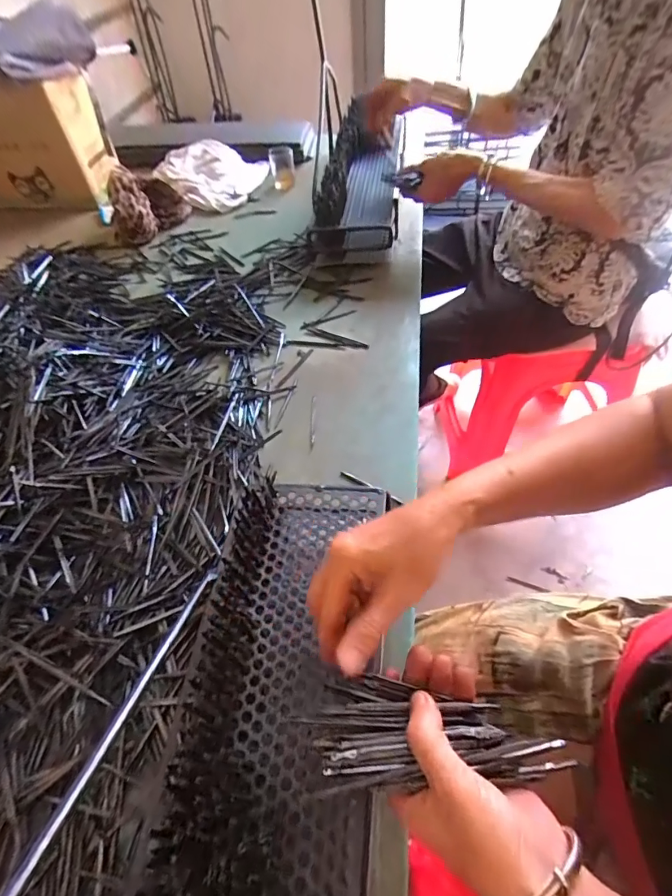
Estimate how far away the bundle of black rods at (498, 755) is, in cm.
28.5
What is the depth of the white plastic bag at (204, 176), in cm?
107.4
